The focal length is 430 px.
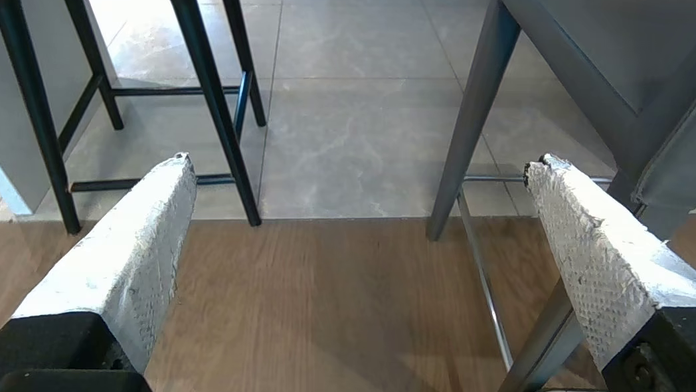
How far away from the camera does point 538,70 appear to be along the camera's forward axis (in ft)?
4.79

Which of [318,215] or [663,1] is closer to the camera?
[663,1]

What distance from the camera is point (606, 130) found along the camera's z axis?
35.0 centimetres

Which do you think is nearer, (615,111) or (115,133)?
(615,111)

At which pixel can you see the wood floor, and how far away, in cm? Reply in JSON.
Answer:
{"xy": [311, 307], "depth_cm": 81.6}

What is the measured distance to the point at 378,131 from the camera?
119.5cm

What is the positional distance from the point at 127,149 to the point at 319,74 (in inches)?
24.78

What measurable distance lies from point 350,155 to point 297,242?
310 mm

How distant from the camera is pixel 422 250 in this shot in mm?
921

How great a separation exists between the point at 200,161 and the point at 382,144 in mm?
476

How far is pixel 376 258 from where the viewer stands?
904 mm

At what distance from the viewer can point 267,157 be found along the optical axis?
43.29 inches

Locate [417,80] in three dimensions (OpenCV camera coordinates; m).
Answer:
(0.219, -0.373, 1.393)

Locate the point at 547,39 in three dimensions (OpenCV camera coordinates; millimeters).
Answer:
(198, -156, 436)

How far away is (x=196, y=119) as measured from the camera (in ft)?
3.92

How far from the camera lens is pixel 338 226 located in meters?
0.95

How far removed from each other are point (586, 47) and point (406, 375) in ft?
1.88
